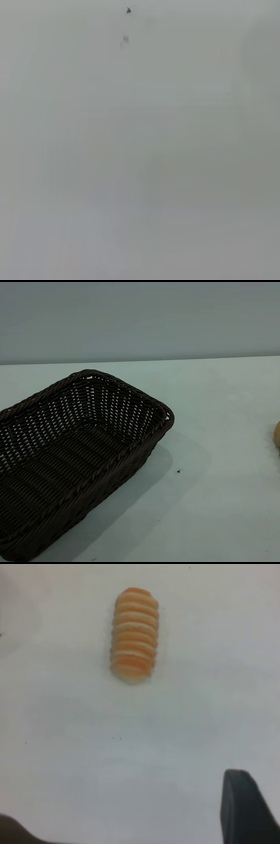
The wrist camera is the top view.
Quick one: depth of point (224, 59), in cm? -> 49 cm from the camera.
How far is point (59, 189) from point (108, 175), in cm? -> Straight line: 3 cm.
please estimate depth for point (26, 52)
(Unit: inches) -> 20 in from the camera.
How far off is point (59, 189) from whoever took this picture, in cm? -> Maybe 46 cm.
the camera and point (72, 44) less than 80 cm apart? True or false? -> true
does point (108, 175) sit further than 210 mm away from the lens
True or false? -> true
